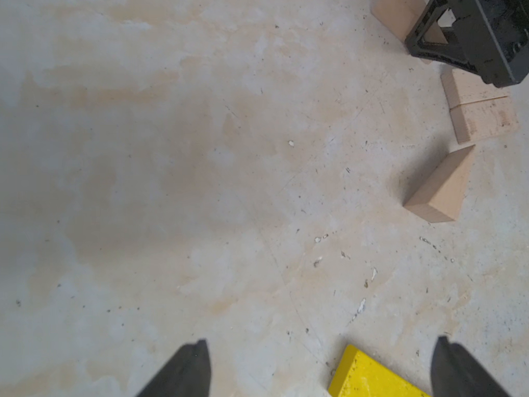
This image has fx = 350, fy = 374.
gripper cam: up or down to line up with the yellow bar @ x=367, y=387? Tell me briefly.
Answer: Down, toward the yellow bar @ x=367, y=387.
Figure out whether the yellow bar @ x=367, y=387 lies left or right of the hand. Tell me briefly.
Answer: From what I can see, right.
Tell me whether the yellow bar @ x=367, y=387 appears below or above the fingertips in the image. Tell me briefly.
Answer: In the image, the yellow bar @ x=367, y=387 is below the fingertips.
